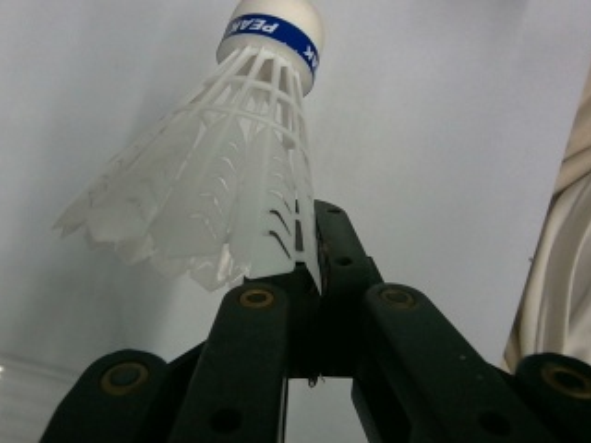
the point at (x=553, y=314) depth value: 11 inches
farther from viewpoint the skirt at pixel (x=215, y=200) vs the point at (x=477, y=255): the point at (x=477, y=255)
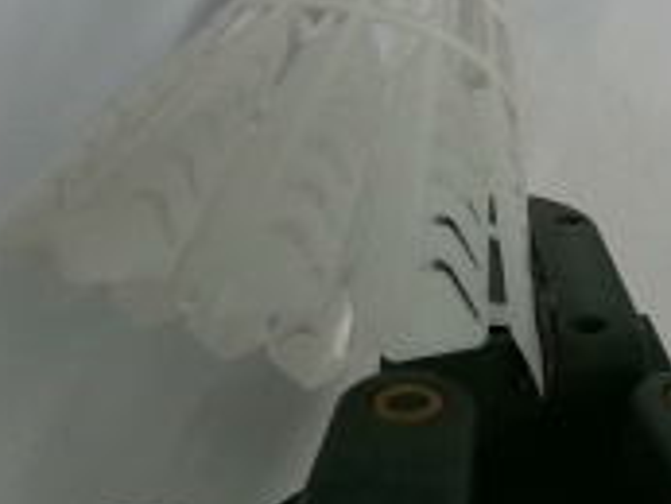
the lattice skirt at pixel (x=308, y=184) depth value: 4 inches
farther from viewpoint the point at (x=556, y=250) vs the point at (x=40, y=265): the point at (x=40, y=265)
